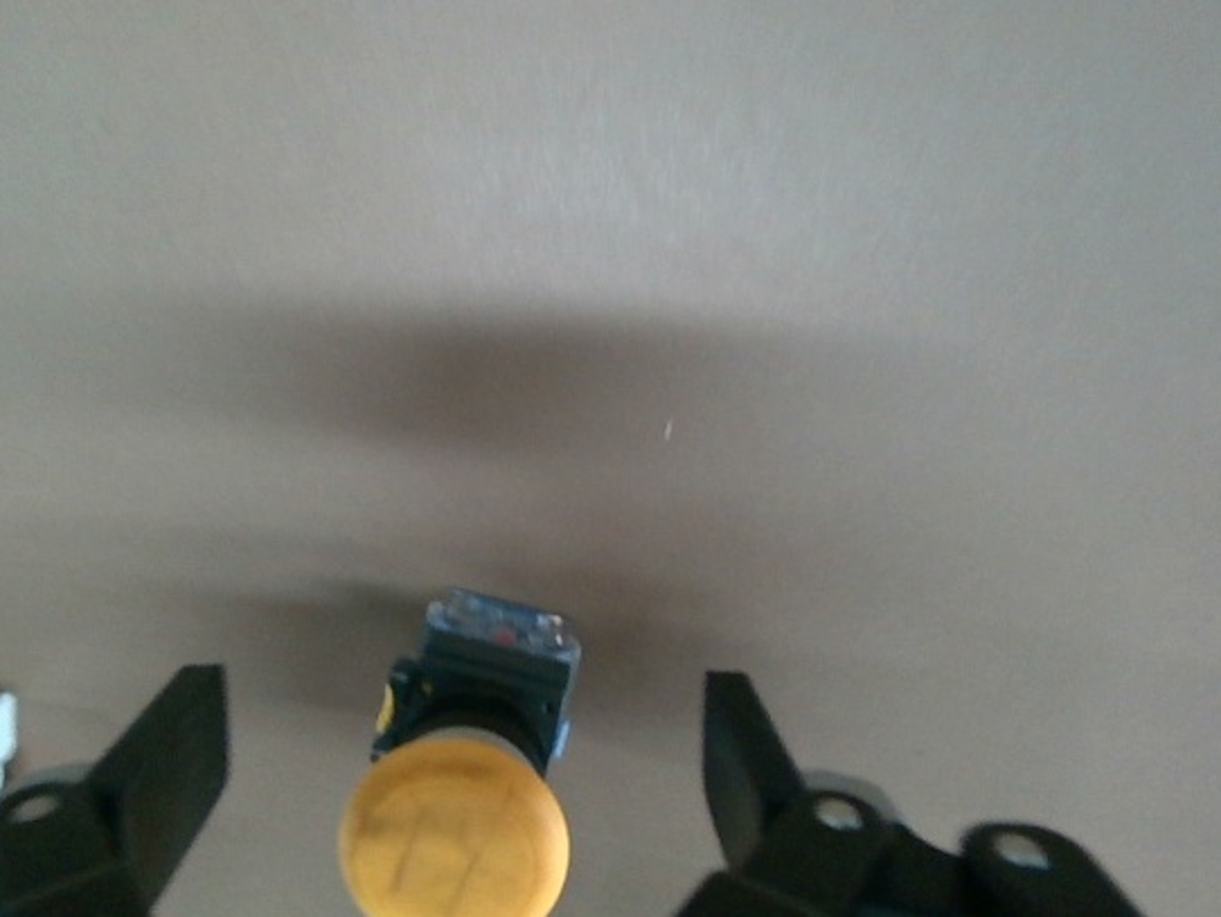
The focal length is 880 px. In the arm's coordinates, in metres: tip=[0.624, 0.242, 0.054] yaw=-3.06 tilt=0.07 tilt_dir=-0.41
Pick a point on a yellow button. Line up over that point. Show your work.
Yellow button: pixel (469, 791)
Spot straight below the gripper: (473, 699)
Gap right in the picture ≈ 0.003 m
Gap up in the picture ≈ -0.006 m
Picture right, in the arm's axes = (cos(yaw), sin(yaw)) = (cos(-3.06), sin(-3.06)) = (-0.997, -0.082)
Picture up, in the arm's axes = (-sin(yaw), cos(yaw)) = (0.082, -0.997)
Move = gap right × picture right + gap up × picture up = 0.003 × (-0.997, -0.082) + (-0.006) × (0.082, -0.997) = (-0.003, 0.006) m
Goal = tip + move = (0.624, 0.242) + (-0.003, 0.006) = (0.621, 0.248) m
Length of the move = √((-0.003)² + 0.006²) = 0.007 m
Lined up before moving (within 0.02 m)? 0.007 < 0.02, so yes
